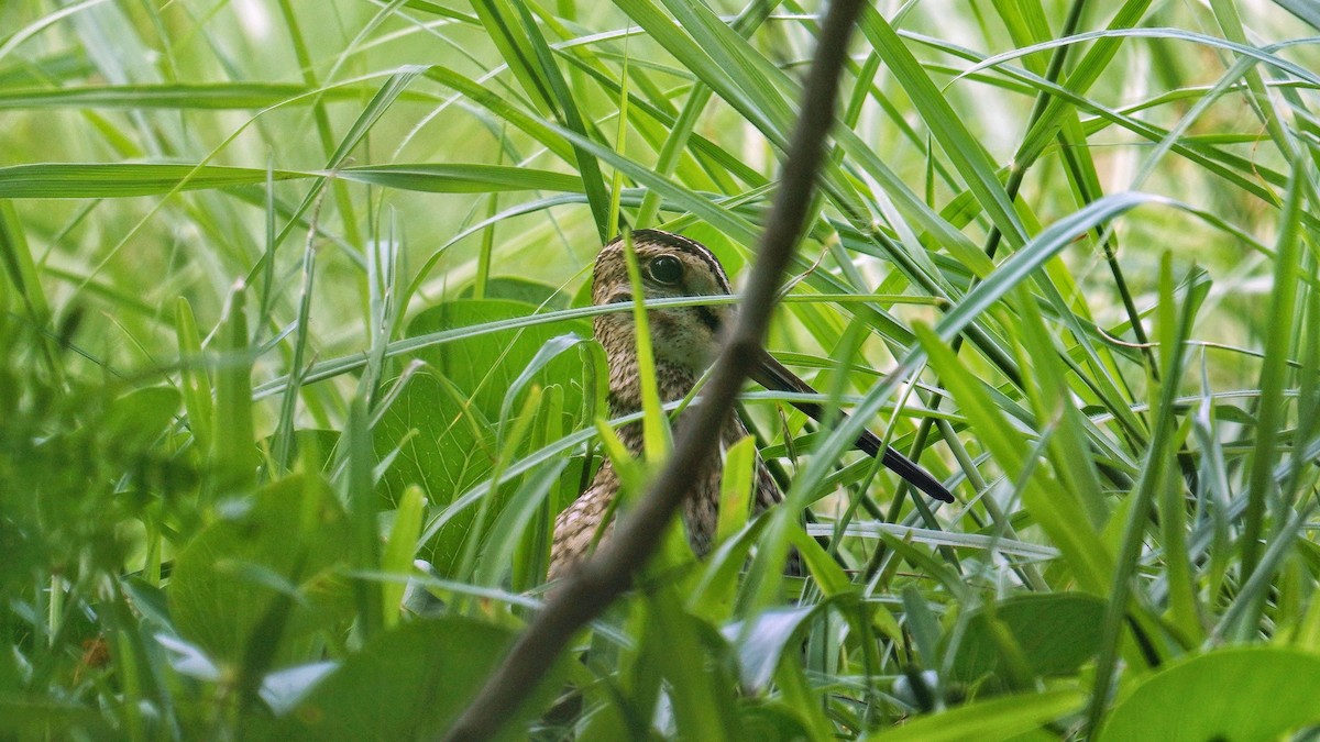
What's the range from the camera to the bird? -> ~0.454 metres
